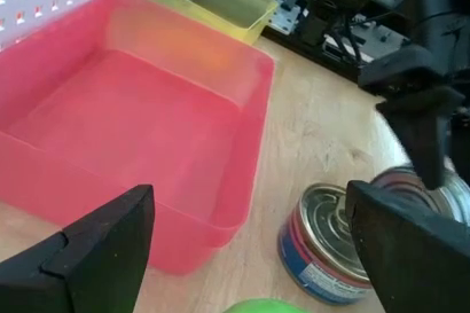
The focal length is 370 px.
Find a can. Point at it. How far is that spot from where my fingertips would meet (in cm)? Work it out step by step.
Where the fingertips would meet: at (248, 195), depth ~ 11.0 cm
Can: at (316, 248), depth ~ 25.2 cm
Ahead = object depth - fingertip depth = 25.2 - 11.0 = 14.2 cm
Right of the fingertips ~ 6.0 cm
Down from the fingertips ~ 6.1 cm
Distance = sqrt(ahead**2 + right**2 + down**2) = sqrt(14.2**2 + 6.0**2 + 6.1**2) = 16.6 cm
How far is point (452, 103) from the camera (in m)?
0.268
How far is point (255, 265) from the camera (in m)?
0.271
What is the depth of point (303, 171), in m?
0.380
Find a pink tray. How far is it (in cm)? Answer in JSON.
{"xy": [117, 103], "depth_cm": 35.5}
